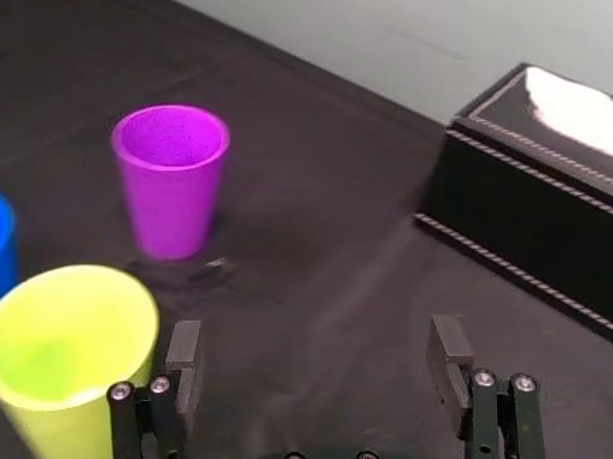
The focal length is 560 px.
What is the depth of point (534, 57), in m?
0.697
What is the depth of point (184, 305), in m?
0.327
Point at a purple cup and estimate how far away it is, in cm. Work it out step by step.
Pixel: (170, 150)
Opposite edges: (170, 106), (170, 259)
Apparent size = 259 − 106 = 153 px
Actual size ≈ 9.6 cm
Distance from the camera = focal length × actual size / apparent size = 560 × 9.6 / 153 = 35.1 cm
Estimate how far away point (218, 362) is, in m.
0.301
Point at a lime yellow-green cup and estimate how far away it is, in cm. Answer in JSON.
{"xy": [75, 328], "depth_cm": 24.5}
